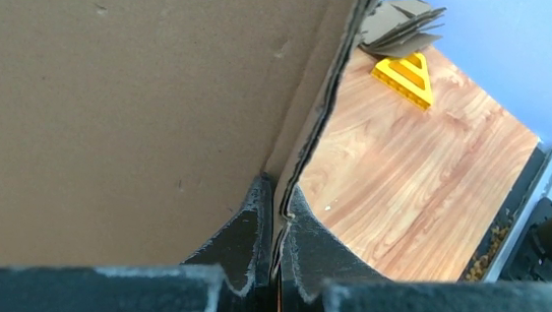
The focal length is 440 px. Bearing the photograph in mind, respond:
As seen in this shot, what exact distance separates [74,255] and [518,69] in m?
0.77

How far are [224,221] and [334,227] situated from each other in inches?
10.73

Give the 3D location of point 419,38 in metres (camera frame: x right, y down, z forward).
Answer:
(0.244, -0.201, 0.735)

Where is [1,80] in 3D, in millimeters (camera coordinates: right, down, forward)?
(-103, -28, 163)

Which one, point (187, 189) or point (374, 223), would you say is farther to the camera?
point (374, 223)

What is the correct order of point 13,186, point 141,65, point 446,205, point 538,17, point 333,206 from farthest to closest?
point 538,17 → point 446,205 → point 333,206 → point 13,186 → point 141,65

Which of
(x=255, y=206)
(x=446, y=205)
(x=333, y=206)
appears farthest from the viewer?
(x=446, y=205)

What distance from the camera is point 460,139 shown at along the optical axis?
61.4cm

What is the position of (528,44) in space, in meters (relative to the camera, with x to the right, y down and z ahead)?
(0.428, -0.190, 0.727)

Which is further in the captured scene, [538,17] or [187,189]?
[538,17]

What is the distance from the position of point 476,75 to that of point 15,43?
0.81 meters

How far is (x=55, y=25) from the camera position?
14.0 centimetres

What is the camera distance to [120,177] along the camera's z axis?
17.0cm

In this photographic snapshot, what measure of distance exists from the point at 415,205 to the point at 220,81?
1.330ft

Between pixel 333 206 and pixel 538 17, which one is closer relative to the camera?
pixel 333 206

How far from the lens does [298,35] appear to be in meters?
0.11

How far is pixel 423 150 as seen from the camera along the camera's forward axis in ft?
1.83

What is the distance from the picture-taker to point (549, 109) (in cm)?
74.8

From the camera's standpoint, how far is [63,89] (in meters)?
0.15

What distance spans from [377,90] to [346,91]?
60mm

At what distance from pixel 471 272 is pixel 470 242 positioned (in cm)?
3.8

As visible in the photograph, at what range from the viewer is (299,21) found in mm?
106

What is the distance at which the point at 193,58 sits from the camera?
0.12 metres
